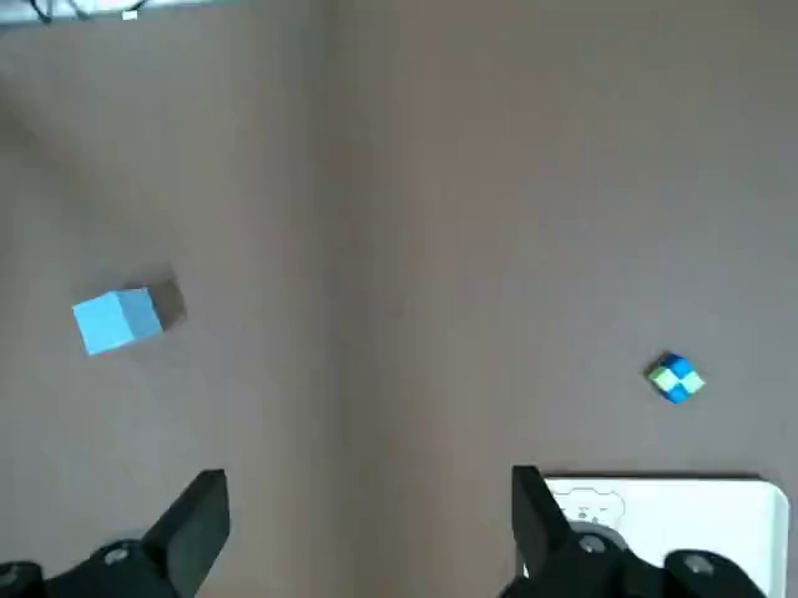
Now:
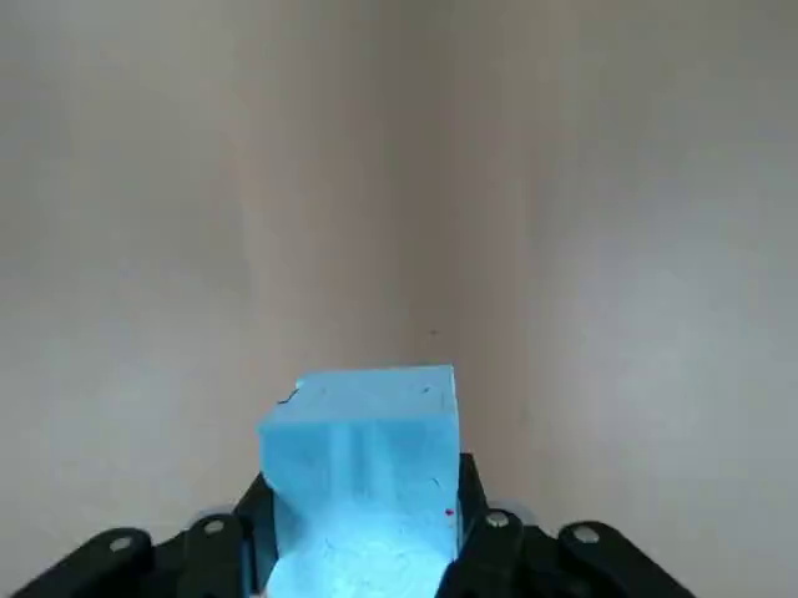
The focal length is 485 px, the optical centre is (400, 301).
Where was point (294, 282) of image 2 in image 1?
[268, 209]
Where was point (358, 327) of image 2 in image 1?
[307, 239]
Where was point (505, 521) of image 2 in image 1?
on the gripper
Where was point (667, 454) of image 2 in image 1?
[515, 339]
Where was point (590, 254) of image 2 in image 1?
[459, 197]
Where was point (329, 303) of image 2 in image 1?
[290, 223]
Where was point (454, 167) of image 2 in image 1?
[372, 138]
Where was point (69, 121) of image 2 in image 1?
[138, 104]
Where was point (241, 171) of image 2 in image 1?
[240, 137]
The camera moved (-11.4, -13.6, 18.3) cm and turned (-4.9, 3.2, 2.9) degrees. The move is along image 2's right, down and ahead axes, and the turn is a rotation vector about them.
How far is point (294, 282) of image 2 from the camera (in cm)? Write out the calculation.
Match in image 1: (268, 209)
Lens distortion: small
Without the rotation = (268, 209) rotated by (4.9, -3.2, -2.9) degrees = (230, 171)
Parallax in y = 171 - 282 = -111 px
Pixels from centre = 171 - 301 = -130 px
Depth = (focal length · move down - pixels from centre · move ahead) / parallax = (485 · (-13.6) - (-130) · 18.3) / (-111) = (-6596 - (-2379)) / (-111) = -4217 / (-111) = 38.0 cm
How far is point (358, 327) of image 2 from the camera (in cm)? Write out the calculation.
Match in image 1: (307, 239)
Lens distortion: small
Without the rotation = (307, 239) rotated by (4.9, -3.2, -2.9) degrees = (273, 201)
Parallax in y = 201 - 327 = -126 px
Pixels from centre = 201 - 301 = -100 px
Depth = (focal length · move down - pixels from centre · move ahead) / parallax = (485 · (-13.6) - (-100) · 18.3) / (-126) = (-6596 - (-1830)) / (-126) = -4766 / (-126) = 37.8 cm
